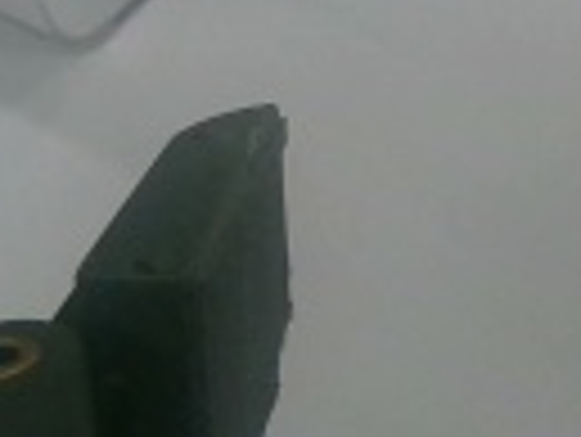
Input: Is point (542, 281) or point (416, 119) the nearer one?
Output: Point (542, 281) is nearer.
Input: Is point (439, 358) or point (110, 38) the nearer one?
Output: Point (439, 358) is nearer.
Input: Please give distance of point (542, 281) from point (439, 358). Measure in meters.
Output: approx 0.026 meters
Input: Let me know the depth of point (497, 65). Measure in meters.
Output: Roughly 0.218 meters from the viewpoint.
Input: Give me the depth of point (502, 137). Measure in meters.
Output: Maybe 0.206 meters.
